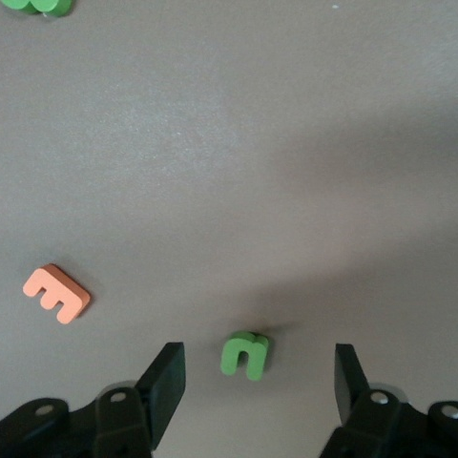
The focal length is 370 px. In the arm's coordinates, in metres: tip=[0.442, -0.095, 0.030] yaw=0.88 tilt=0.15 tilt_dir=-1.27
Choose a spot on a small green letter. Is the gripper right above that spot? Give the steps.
Small green letter: at (259, 359)
Going straight down, the gripper lands at: (268, 330)
Gap right in the picture: about -0.006 m
Gap up in the picture: about -0.014 m
Picture right, in the arm's axes = (cos(yaw), sin(yaw)) = (cos(0.88), sin(0.88)) = (0.637, 0.771)
Picture up, in the arm's axes = (-sin(yaw), cos(yaw)) = (-0.771, 0.637)
Move = gap right * picture right + gap up * picture up = -0.006 * (0.637, 0.771) + (-0.014) * (-0.771, 0.637) = (0.007, -0.014) m
New position = tip + move = (0.442, -0.095) + (0.007, -0.014) = (0.449, -0.109) m
Distance to move = sqrt(0.007^2 + (-0.014)^2) = 0.016 m
Lined up (within 0.02 m)? 0.016 < 0.02, so yes
